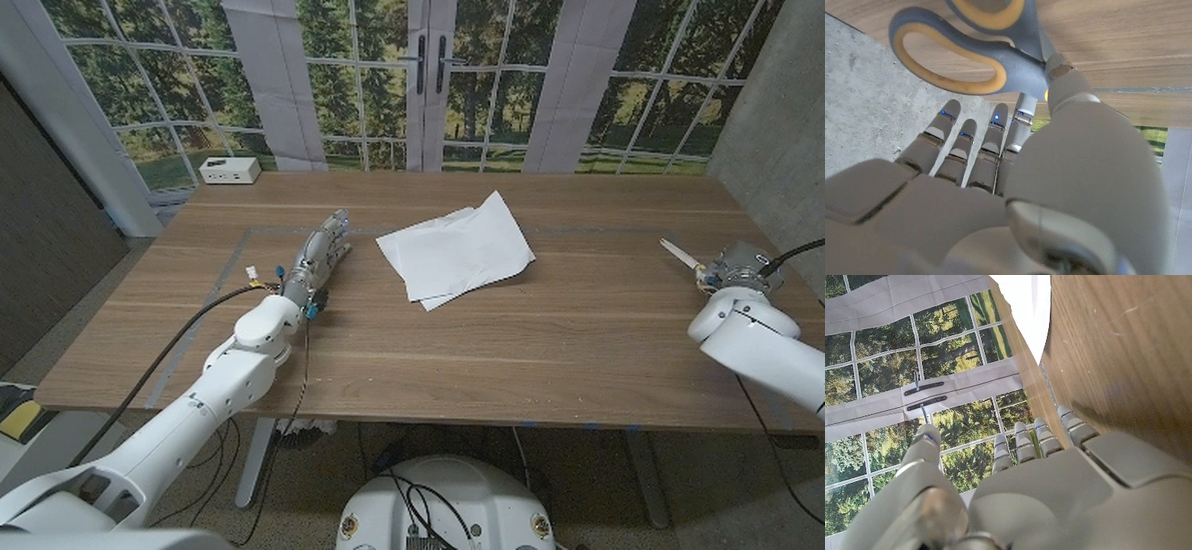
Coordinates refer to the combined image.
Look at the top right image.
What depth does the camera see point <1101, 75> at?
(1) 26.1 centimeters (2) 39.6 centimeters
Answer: (1)
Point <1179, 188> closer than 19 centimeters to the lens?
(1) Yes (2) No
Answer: (2)
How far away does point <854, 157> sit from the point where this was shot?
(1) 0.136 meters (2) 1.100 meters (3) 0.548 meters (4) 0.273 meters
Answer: (4)
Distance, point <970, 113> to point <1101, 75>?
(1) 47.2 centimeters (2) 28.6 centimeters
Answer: (2)
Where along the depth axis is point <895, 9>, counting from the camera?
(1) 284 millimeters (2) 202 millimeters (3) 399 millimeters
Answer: (2)
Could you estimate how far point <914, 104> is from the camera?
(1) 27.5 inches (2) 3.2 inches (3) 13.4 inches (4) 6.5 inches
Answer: (3)
